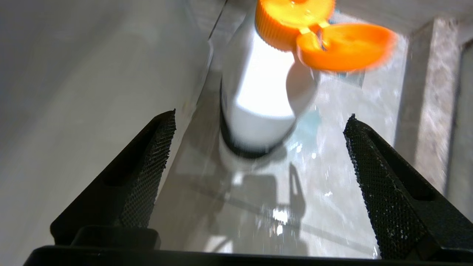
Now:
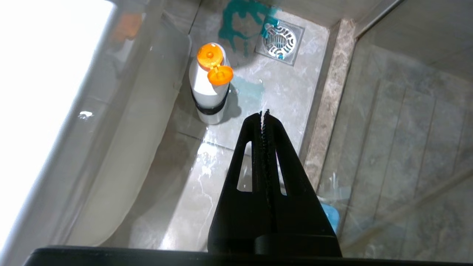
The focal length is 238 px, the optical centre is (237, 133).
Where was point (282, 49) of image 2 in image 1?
hidden
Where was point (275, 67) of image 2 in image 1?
[335, 87]
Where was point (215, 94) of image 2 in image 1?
[289, 114]
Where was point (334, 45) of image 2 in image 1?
[428, 55]
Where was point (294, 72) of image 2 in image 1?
[363, 95]
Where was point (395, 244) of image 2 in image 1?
out of view
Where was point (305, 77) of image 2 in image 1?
[380, 102]
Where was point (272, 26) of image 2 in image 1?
hidden
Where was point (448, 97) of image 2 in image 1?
out of view
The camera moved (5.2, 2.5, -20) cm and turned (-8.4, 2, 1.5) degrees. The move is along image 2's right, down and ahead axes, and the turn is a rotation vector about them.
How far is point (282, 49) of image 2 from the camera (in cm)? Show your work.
In image 1: hidden, so can't triangulate
Depth ≈ 58.5 cm
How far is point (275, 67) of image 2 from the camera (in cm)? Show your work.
In image 1: (335, 87)
Lens distortion: small
With the camera's turn undone = (335, 87) rotated by (8.4, -2, -1.5) degrees = (327, 48)
Shift in x = 327 − 275 = 52 px
Pixels from centre = 327 − 237 = 90 px
Depth = (focal length × move right − pixels from centre × move ahead) ÷ shift = (238 × 5.2 − 90 × (-20)) ÷ 52 = (1237.6 − (-1800)) ÷ 52 = 3037.6 ÷ 52 = 58.4 cm
